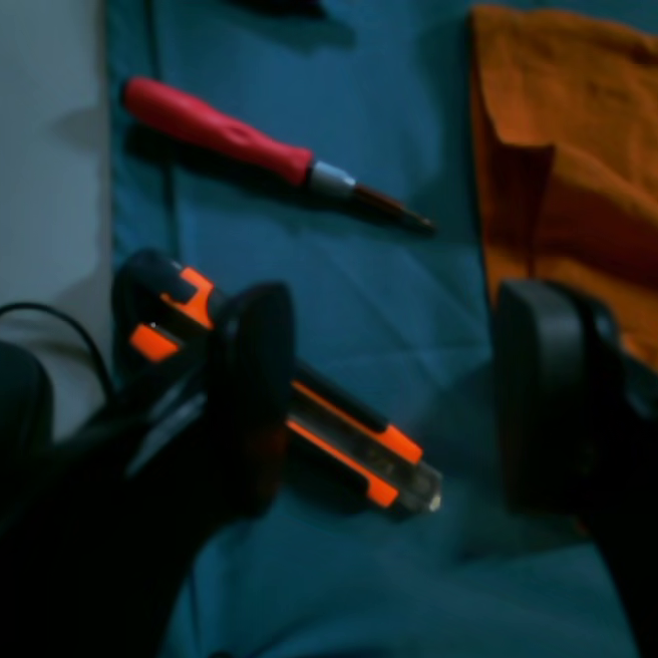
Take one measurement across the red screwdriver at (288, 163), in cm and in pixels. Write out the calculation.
Actual span: about 14.2 cm
Edges: (124, 90), (434, 229)
Span in the image = sqrt((434 - 124)^2 + (229 - 90)^2) = 340 px
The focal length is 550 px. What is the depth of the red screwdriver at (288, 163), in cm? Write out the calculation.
Distance = focal length * actual span / span in the image = 550 * 14.2 / 340 = 23.0 cm
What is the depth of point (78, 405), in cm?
22.8
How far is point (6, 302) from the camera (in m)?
0.23
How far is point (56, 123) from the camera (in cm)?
23.8
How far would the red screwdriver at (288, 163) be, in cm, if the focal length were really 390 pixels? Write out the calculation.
Distance = focal length * actual span / span in the image = 390 * 14.2 / 340 = 16.3 cm
